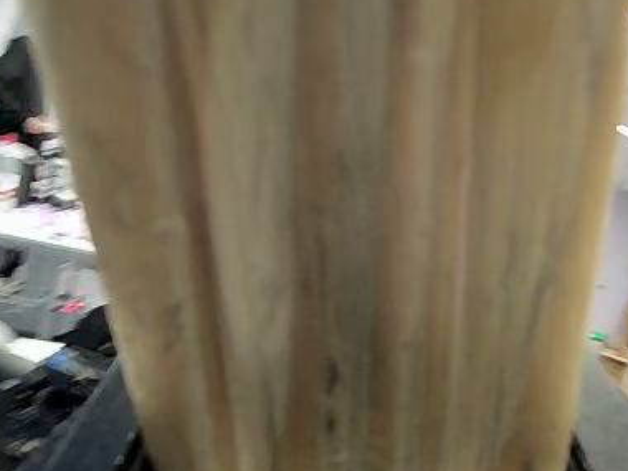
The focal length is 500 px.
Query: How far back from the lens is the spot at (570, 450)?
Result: 0.053 metres
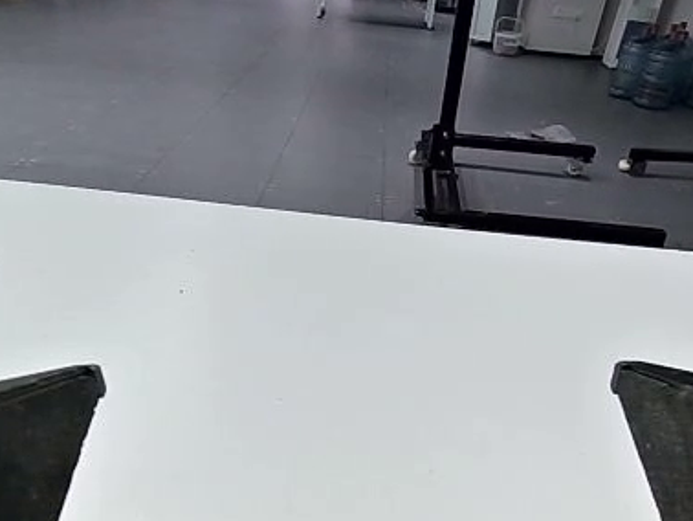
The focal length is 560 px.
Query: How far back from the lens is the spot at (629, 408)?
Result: 0.087 metres
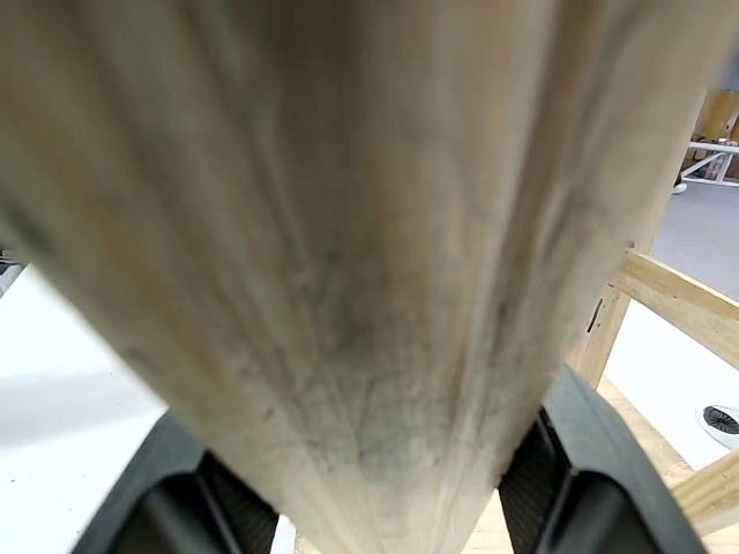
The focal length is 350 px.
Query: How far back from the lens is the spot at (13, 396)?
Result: 0.289 metres
